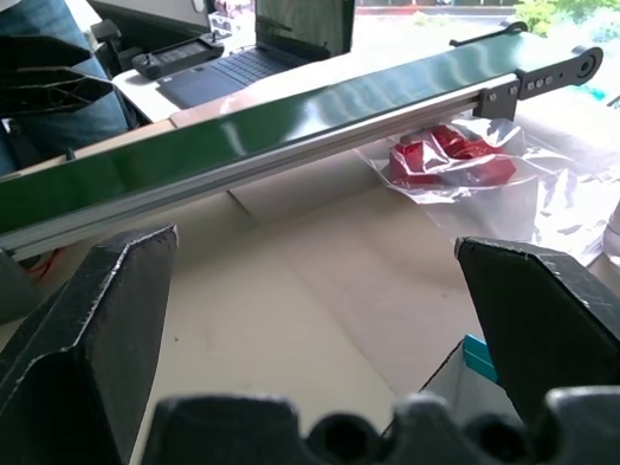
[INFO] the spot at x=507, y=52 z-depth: 46.7 cm.
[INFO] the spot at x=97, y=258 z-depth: 7.2 cm.
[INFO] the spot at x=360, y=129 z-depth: 39.7 cm.
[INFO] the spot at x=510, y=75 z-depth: 43.3 cm.
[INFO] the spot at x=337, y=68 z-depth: 66.0 cm.
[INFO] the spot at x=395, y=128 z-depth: 41.1 cm.
